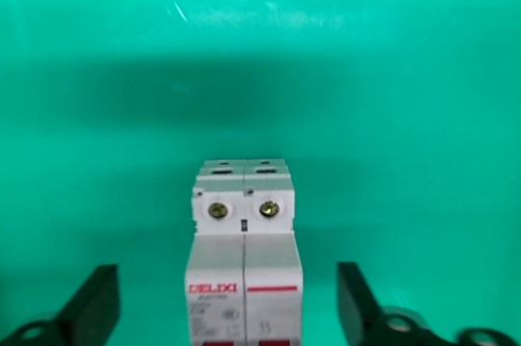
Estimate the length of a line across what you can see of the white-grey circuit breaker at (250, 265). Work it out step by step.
Physical span ~ 3.6 cm
Edge pixels: (188, 265), (301, 265)
Span in the image = 301 - 188 = 113 px
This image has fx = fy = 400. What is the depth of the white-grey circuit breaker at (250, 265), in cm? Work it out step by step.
Depth = focal length * physical span / span in the image = 400 * 3.6 / 113 = 12.7 cm
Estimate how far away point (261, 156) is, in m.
0.177
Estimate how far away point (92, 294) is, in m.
0.129
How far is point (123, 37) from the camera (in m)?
0.164
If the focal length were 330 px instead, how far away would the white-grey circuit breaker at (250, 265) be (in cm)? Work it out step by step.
Depth = focal length * physical span / span in the image = 330 * 3.6 / 113 = 10.5 cm
